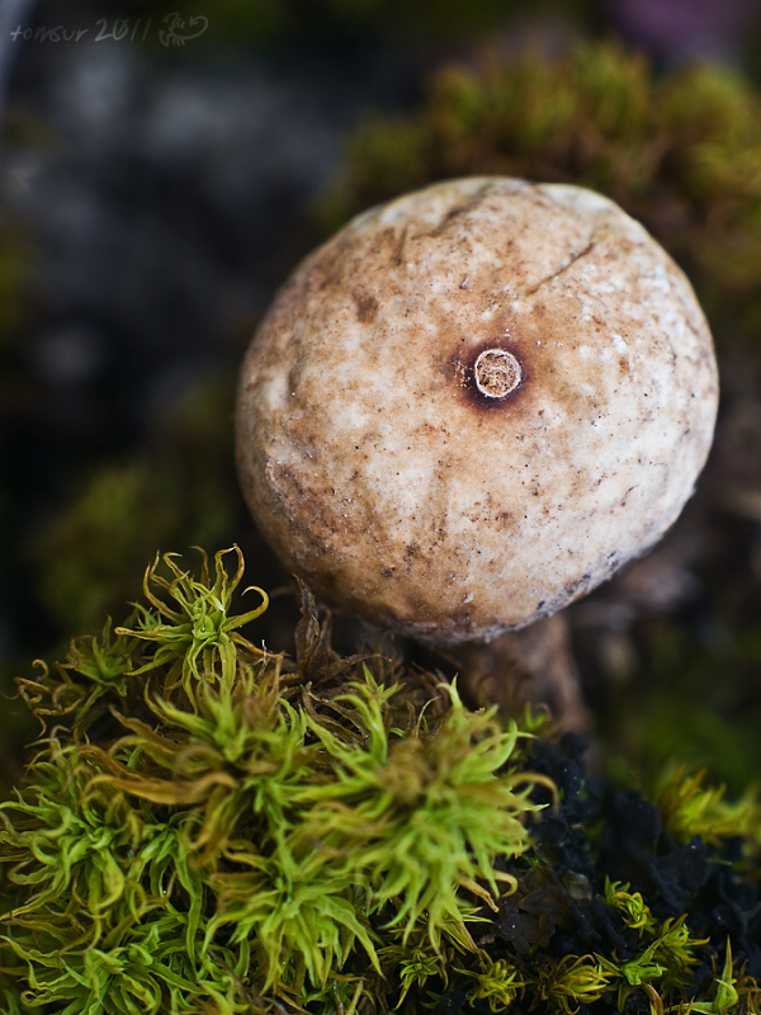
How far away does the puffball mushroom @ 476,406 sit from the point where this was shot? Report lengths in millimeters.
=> 21 mm from the camera.
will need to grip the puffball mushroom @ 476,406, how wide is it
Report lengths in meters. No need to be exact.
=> It measures about 0.01 m.
